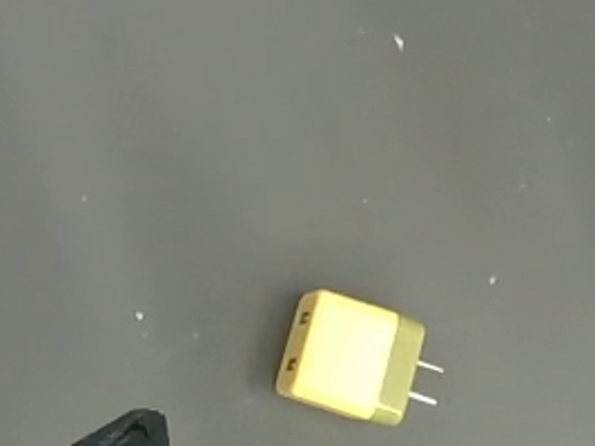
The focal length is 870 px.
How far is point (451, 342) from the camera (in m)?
0.363
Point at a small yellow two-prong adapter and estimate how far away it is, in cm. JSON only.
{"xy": [353, 360], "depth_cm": 31.6}
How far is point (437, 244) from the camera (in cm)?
36.3
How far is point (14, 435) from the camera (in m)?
0.291
